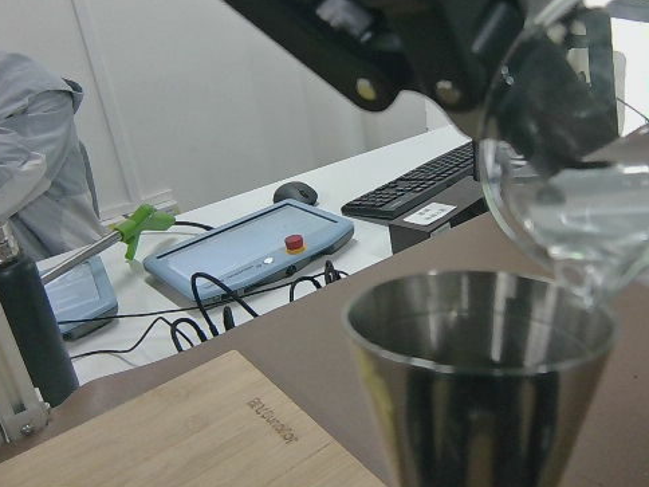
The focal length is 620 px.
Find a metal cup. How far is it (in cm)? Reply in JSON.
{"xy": [478, 384], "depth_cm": 8.9}
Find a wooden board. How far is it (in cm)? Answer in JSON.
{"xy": [161, 443], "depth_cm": 47.7}
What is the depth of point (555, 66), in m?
0.123
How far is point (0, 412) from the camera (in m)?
0.504
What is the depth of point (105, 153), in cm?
235.4
